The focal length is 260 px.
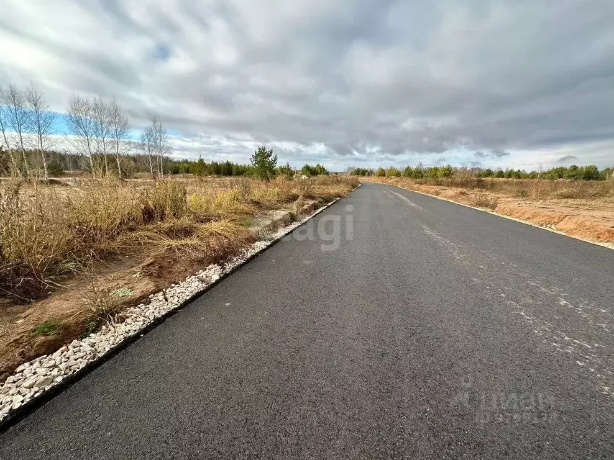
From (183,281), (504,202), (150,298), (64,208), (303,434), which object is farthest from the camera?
(504,202)

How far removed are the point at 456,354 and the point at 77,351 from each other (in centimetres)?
339

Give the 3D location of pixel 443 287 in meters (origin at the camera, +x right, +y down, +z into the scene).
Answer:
(2.03, 0.85, 3.94)

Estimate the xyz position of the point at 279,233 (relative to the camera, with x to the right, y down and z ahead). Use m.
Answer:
(-0.79, 0.09, 7.47)

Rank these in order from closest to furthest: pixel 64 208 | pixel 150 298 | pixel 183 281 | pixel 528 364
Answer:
pixel 528 364
pixel 150 298
pixel 183 281
pixel 64 208

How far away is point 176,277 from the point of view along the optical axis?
3949 mm

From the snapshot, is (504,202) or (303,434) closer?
(303,434)

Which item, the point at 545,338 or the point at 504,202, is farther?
the point at 504,202

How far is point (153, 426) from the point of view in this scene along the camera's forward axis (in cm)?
168

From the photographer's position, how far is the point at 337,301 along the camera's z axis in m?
3.46

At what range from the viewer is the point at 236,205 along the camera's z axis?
371 inches

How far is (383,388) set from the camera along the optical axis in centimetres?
202

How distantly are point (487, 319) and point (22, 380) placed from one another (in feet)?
14.3

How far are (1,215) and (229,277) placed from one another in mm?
3284

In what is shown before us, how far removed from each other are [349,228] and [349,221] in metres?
1.53

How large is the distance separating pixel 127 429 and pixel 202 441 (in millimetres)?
511

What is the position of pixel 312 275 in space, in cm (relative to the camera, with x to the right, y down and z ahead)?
(9, 77, 436)

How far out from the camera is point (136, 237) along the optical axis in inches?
212

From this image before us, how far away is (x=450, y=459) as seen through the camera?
1514mm

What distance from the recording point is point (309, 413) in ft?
5.86

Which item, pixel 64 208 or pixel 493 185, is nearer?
pixel 64 208

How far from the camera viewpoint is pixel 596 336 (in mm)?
2770

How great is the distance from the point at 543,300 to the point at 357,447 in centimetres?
352
